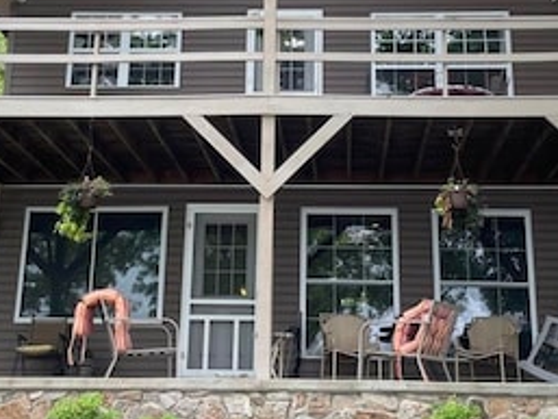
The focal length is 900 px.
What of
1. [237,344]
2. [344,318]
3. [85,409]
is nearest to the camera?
[85,409]

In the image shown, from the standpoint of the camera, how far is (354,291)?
11671 mm

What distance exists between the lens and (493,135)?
9.81 m

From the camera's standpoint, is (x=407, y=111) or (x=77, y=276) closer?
(x=407, y=111)

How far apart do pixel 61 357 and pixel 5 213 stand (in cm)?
210

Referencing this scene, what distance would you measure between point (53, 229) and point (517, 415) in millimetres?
6570

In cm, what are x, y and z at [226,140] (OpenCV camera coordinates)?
(-55, -74, 946)

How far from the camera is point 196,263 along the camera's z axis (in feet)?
38.8

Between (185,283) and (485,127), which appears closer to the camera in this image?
(485,127)

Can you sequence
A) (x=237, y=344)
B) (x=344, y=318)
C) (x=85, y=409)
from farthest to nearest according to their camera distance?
(x=237, y=344)
(x=344, y=318)
(x=85, y=409)

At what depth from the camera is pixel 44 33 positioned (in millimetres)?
12244

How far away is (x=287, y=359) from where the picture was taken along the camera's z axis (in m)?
11.2

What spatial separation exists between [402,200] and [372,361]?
2.10 meters

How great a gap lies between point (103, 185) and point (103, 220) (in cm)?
244

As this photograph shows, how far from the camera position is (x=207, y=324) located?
11684 millimetres

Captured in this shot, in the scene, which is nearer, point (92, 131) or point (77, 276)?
point (92, 131)

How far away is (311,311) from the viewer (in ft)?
38.2

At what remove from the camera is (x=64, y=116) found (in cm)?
899

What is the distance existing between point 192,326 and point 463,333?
133 inches

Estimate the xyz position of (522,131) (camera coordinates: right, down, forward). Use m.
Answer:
(2.61, -0.85, 9.62)

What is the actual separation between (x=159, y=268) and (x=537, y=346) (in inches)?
186

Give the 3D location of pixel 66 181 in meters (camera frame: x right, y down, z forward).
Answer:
(-2.84, -0.39, 12.06)

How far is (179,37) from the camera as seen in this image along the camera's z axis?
1233 cm
